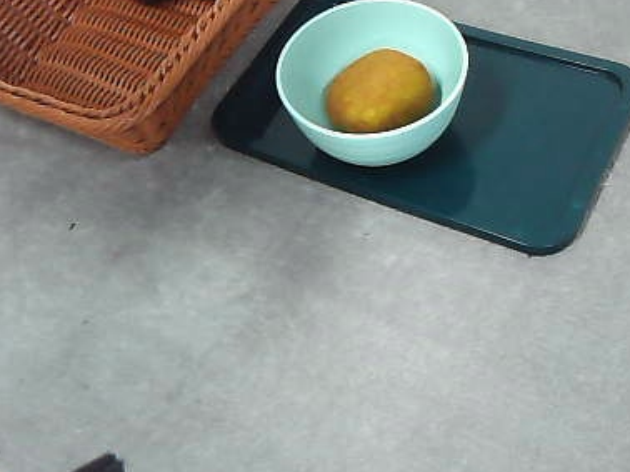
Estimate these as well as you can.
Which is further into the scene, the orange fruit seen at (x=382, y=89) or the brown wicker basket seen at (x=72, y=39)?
The brown wicker basket.

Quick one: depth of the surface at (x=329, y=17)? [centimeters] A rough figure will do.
51 centimetres.

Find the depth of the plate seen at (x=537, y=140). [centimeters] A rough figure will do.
49 centimetres.

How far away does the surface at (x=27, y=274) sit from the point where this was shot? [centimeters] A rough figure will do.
51 centimetres.

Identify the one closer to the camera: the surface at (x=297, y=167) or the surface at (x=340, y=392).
The surface at (x=340, y=392).

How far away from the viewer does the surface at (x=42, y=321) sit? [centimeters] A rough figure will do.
49 centimetres.

